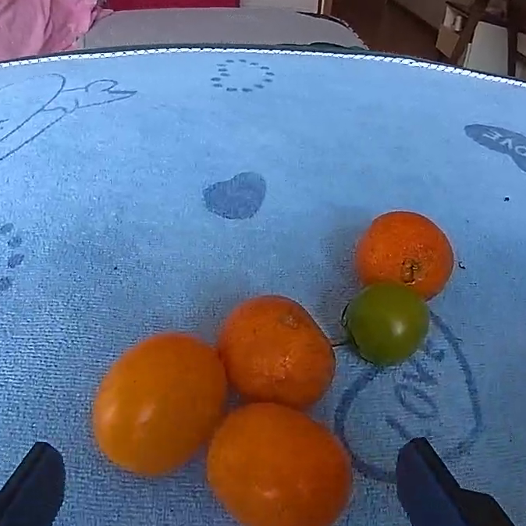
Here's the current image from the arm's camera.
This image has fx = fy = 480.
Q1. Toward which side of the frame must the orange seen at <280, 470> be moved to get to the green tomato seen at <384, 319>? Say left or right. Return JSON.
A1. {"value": "right"}

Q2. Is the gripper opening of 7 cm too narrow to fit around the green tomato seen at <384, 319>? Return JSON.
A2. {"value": false}

